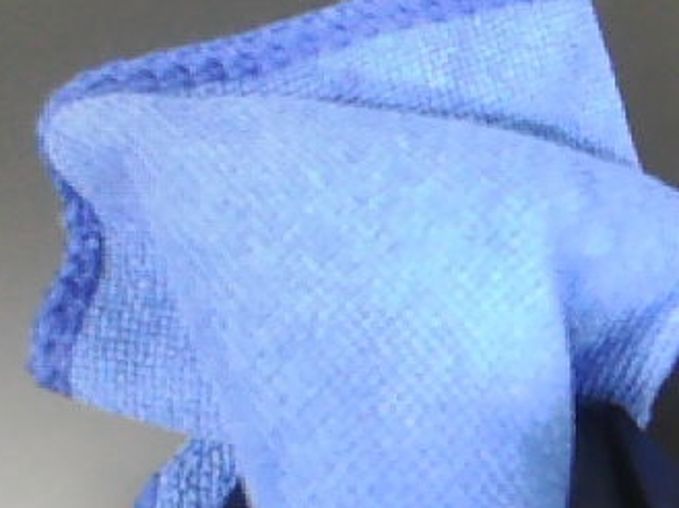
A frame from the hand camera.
What's the z-distance of the surface at [651, 145] from the camera, in cm? Format: JSON
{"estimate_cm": 15.4}
Looking at this photo, what's the depth of the surface at [624, 430], in cm? Format: JSON
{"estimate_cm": 10.2}
What's the straight distance from the surface at [430, 65] over to the surface at [618, 176], in cm? Format: JSON
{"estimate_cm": 2.5}
I'd like the distance from the camera to the surface at [9, 432]. Answer in cm. Format: JSON
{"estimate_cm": 15.3}
Calculate the distance from the surface at [320, 162] to the surface at [382, 114]. Answer in cm. Format: JSON
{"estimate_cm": 0.9}
